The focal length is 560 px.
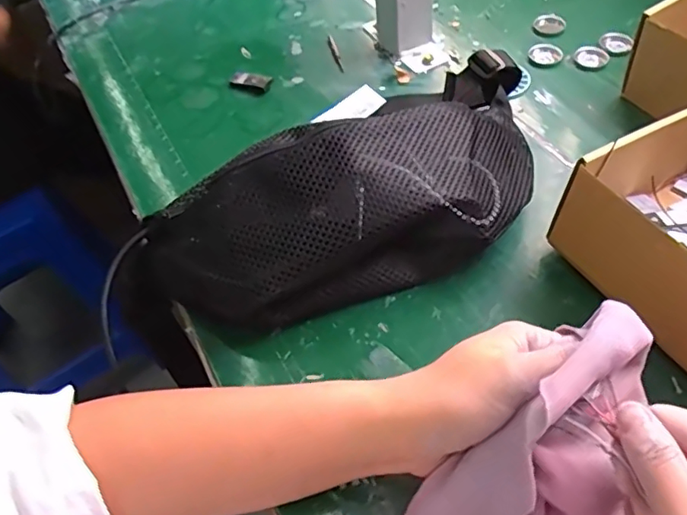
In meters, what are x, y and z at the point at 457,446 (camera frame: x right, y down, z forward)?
(0.053, 0.088, 0.260)

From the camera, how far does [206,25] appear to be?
614mm

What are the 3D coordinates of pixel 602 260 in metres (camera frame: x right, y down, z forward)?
(0.156, 0.002, 0.330)

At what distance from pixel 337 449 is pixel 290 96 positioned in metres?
0.358

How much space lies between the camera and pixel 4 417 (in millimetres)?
284

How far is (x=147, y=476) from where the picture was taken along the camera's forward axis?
293 mm

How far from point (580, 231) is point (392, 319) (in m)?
0.129

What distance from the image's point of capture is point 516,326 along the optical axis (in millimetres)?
275

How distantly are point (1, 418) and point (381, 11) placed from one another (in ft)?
1.456

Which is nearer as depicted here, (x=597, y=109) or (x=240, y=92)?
(x=597, y=109)

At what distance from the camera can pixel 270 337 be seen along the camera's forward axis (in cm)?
36.6

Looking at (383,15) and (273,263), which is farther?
(383,15)

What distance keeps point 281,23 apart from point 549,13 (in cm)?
28.3

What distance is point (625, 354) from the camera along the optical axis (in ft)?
0.781

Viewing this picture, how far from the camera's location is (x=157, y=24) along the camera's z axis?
2.047ft

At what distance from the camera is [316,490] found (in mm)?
288

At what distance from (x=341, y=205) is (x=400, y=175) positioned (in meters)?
0.041

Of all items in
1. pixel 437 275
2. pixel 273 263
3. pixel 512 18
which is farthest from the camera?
pixel 512 18

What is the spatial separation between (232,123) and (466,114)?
0.225m

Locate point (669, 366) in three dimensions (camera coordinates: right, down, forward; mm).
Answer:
(184, 61, 309)

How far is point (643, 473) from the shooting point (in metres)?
0.200

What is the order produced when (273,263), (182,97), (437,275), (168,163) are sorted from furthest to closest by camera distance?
(182,97)
(168,163)
(437,275)
(273,263)

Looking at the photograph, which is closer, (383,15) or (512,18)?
(383,15)
